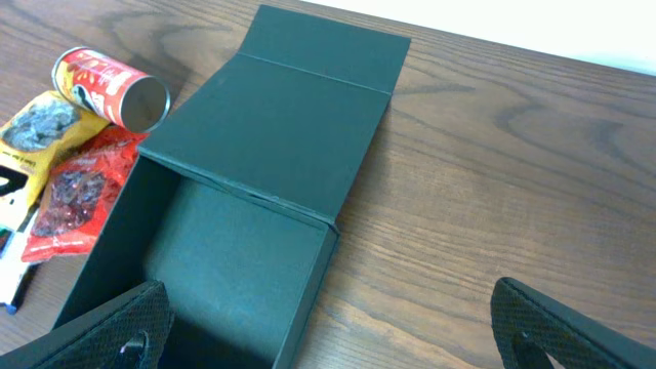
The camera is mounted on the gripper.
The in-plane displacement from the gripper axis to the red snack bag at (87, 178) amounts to 26 centimetres left and 7 centimetres down.
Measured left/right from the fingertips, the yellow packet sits 32 centimetres left.
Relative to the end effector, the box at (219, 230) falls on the left.
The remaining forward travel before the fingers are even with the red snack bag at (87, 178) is 25 centimetres.
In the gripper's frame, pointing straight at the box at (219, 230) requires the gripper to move down.
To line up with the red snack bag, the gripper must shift left.
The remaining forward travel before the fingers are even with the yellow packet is 30 centimetres.
